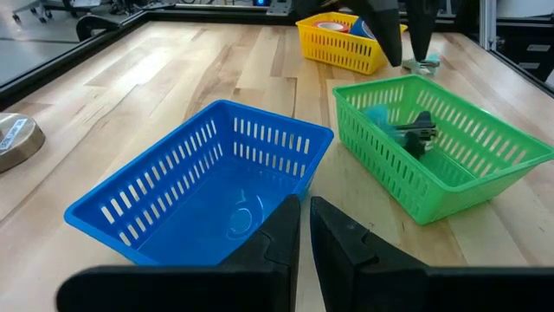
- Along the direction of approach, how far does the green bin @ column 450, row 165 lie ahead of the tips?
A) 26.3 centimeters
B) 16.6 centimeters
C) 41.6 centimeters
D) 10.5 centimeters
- B
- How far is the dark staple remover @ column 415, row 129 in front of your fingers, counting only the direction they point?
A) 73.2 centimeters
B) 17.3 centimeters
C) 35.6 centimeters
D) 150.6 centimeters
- B
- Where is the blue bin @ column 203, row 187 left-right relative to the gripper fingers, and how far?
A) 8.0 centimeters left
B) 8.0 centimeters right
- A
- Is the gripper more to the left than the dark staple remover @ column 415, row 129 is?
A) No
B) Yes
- B
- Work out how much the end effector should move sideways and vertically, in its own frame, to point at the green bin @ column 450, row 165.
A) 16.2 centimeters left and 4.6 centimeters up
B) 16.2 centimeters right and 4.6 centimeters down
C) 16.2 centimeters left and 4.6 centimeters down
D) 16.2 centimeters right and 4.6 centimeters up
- B
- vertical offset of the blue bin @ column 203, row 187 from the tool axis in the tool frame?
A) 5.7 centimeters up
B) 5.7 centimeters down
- B
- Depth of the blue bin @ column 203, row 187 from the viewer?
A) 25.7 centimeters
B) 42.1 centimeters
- A
